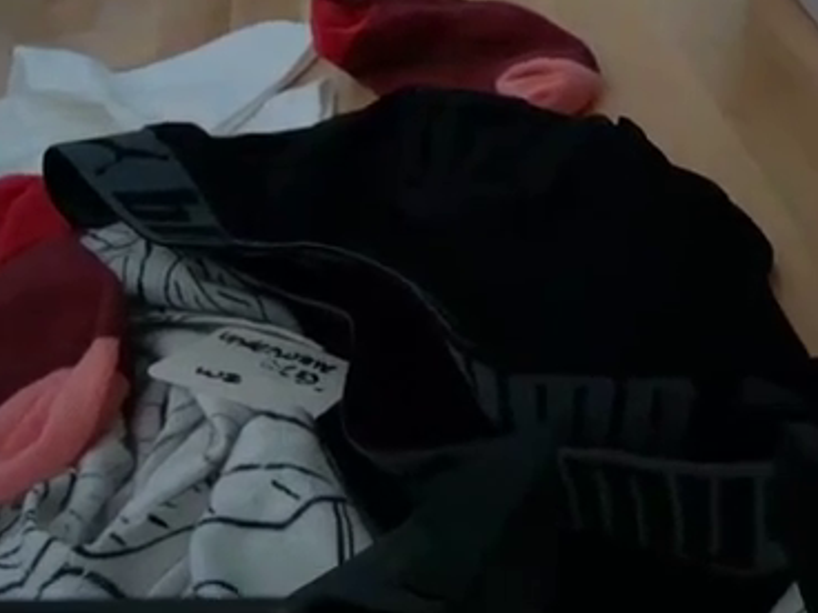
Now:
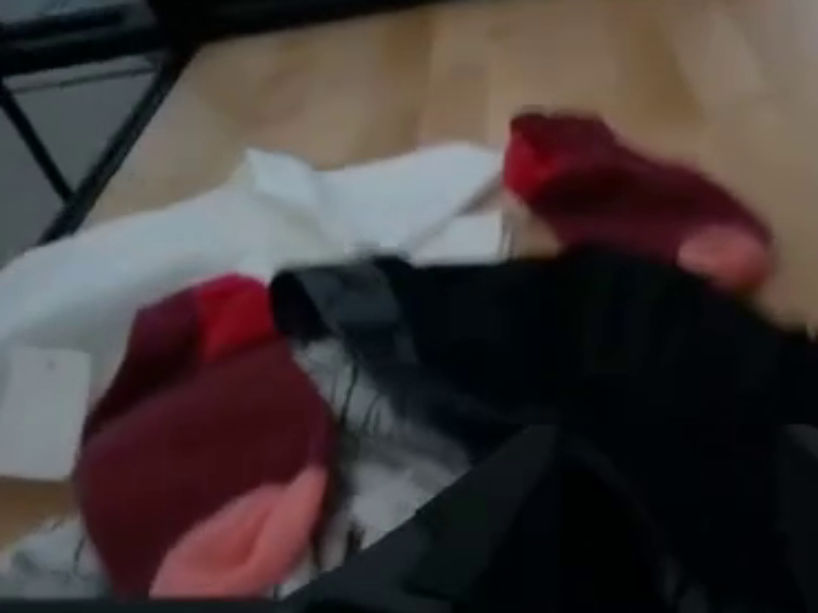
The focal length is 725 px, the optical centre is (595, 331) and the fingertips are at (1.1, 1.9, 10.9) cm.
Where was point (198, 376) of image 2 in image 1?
out of view
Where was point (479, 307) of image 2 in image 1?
[282, 165]
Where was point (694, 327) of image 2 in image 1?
[497, 140]
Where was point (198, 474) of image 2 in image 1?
out of view
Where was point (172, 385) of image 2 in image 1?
out of view
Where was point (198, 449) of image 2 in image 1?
out of view
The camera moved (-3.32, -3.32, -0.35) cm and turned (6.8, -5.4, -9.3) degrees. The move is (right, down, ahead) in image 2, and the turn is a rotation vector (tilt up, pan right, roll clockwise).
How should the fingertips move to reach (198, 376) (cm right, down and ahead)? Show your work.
In image 1: out of view, so can't triangulate
Depth: about 25.0 cm
Right of the camera = (x - centre x) * depth / focal length = (198 - 595) * 25.0 / 725 = -13.7 cm
Down from the camera = (y - centre y) * depth / focal length = (376 - 331) * 25.0 / 725 = 1.6 cm
From the fingertips = (right, down, depth) - fingertips = (-13.7, 1.6, 25.0) - (1.1, 1.9, 10.9) = (-14.8, -0.3, 14.1) cm
Would the fingertips close on that exact spot? no
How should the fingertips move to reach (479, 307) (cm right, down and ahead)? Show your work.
In image 1: (282, 165)
Lens distortion: small
Without the rotation = (282, 165) rotated by (-6.8, 5.4, 9.3) degrees = (388, 217)
Parallax in x = 388 - 479 = -91 px
Pixels from centre = 388 - 595 = -207 px
Depth = (focal length * move right - pixels from centre * move ahead) / parallax = (725 * (-3.32) - (-207) * (-0.35)) / (-91) = (-2407 - 72.45) / (-91) = -2479.45 / (-91) = 27.2 cm
Right of the camera = (x - centre x) * depth / focal length = (479 - 595) * 27.2 / 725 = -4.4 cm
Down from the camera = (y - centre y) * depth / focal length = (307 - 331) * 27.2 / 725 = -0.9 cm
From the fingertips = (right, down, depth) - fingertips = (-4.4, -0.9, 27.2) - (1.1, 1.9, 10.9) = (-5.5, -2.8, 16.3) cm
Would the fingertips close on that exact spot? no
